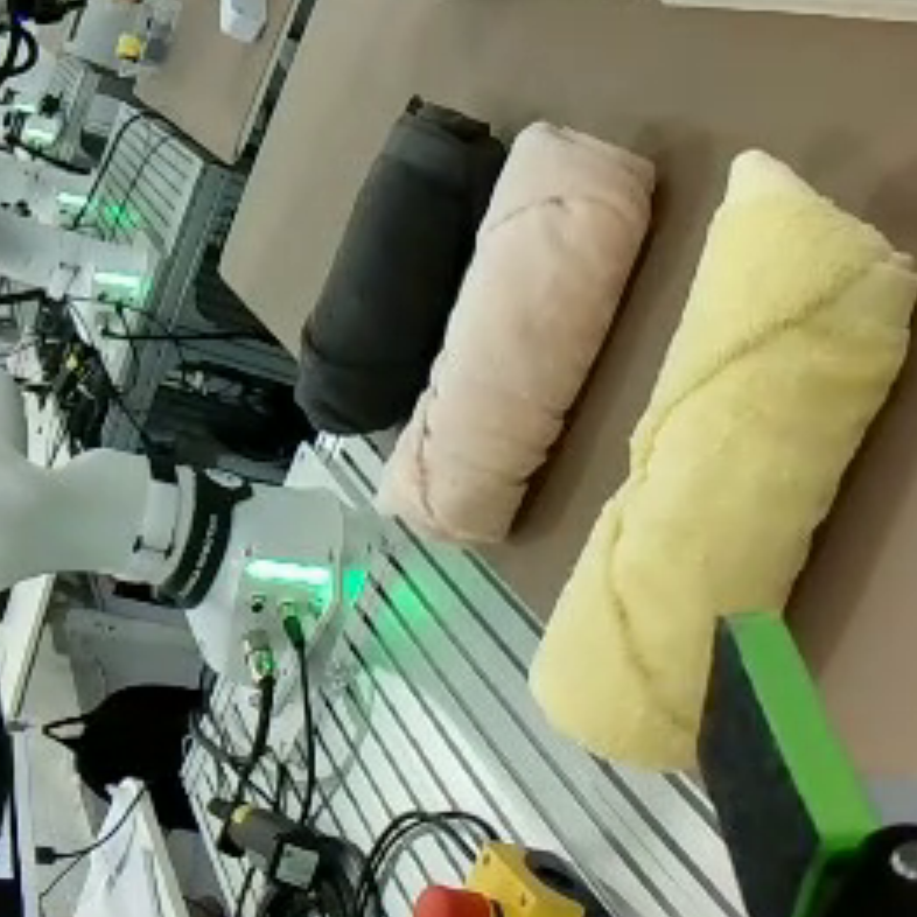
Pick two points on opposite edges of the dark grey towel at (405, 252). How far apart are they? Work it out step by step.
Physical size ≈ 20.9 cm
Opposite edges: (334, 432), (460, 117)
Apparent size = sqrt((460 - 334)^2 + (432 - 117)^2) = 339 px
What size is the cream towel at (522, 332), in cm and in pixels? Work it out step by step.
Physical size ≈ 20.9 cm
Opposite edges: (442, 538), (598, 140)
Apparent size = sqrt((598 - 442)^2 + (538 - 140)^2) = 427 px
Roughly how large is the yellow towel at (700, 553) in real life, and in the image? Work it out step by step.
Physical size ≈ 21.3 cm
Opposite edges: (618, 757), (838, 212)
Apparent size = sqrt((838 - 618)^2 + (757 - 212)^2) = 588 px
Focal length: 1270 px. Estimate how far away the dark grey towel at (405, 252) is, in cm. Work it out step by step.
Distance from the camera = focal length * physical size / apparent size = 1270 * 20.9 / 339 = 78.3 cm
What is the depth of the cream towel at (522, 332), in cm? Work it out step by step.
Distance from the camera = focal length * physical size / apparent size = 1270 * 20.9 / 427 = 62.2 cm
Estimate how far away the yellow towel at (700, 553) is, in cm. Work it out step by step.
Distance from the camera = focal length * physical size / apparent size = 1270 * 21.3 / 588 = 46.0 cm
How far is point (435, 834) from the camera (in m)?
0.875
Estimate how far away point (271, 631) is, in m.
1.098
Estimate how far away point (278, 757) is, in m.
1.105
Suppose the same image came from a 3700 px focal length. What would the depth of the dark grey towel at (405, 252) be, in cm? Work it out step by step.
Distance from the camera = focal length * physical size / apparent size = 3700 * 20.9 / 339 = 228.1 cm
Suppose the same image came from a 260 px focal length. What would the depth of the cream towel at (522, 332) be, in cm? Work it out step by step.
Distance from the camera = focal length * physical size / apparent size = 260 * 20.9 / 427 = 12.7 cm
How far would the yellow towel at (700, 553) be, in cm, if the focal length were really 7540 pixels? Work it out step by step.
Distance from the camera = focal length * physical size / apparent size = 7540 * 21.3 / 588 = 273.1 cm
